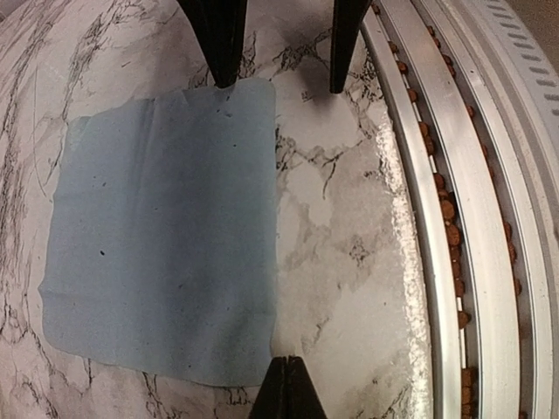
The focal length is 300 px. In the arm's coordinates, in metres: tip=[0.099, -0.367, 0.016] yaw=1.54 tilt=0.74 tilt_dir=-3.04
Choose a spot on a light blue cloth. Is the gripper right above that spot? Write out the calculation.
Light blue cloth: at (158, 284)
Spot straight below the gripper: (290, 365)
Offset right in the picture ≈ -0.056 m
Offset up in the picture ≈ 0.030 m
Picture right, in the arm's axes = (cos(yaw), sin(yaw)) = (cos(1.54), sin(1.54)) = (0.031, 1.000)
Picture up, in the arm's axes = (-sin(yaw), cos(yaw)) = (-1.000, 0.031)
Move = offset right × picture right + offset up × picture up = -0.056 × (0.031, 1.000) + 0.030 × (-1.000, 0.031) = (-0.032, -0.055) m
New position = tip + move = (0.099, -0.367) + (-0.032, -0.055) = (0.067, -0.422) m
Distance to move = √((-0.032)² + (-0.055)²) = 0.064 m
Lined up (within 0.02 m)? 0.064 ≥ 0.02, so no
